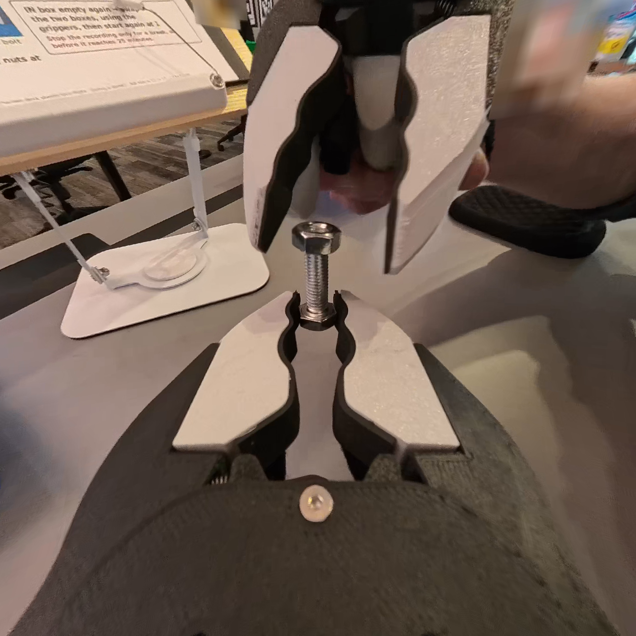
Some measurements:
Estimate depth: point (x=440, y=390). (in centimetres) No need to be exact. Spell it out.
eight centimetres
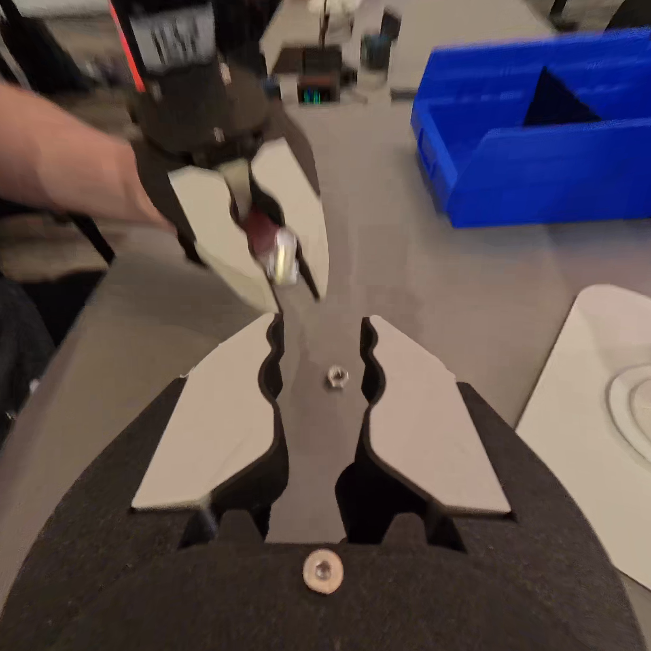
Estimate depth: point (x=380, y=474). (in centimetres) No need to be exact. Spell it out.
seven centimetres
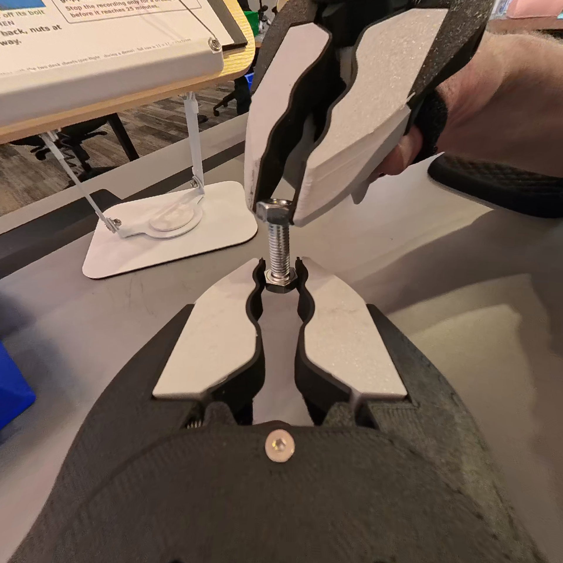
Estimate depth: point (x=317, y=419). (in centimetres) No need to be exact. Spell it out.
eighteen centimetres
